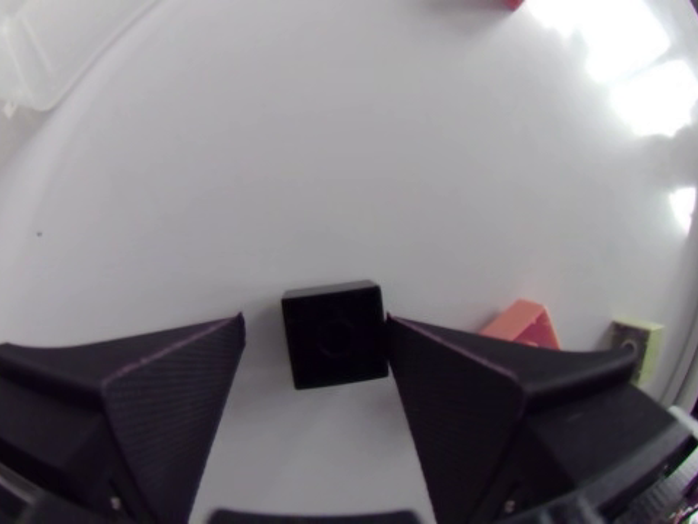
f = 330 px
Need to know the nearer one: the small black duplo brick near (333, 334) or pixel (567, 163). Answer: The small black duplo brick near (333, 334).
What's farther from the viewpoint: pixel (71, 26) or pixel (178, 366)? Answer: Pixel (71, 26).
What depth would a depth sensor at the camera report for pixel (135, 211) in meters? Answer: Around 0.113m.
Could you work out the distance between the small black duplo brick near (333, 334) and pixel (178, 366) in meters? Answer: Around 0.052m.
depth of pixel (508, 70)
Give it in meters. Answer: Around 0.128m.
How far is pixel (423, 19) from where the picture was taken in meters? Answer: Around 0.122m.
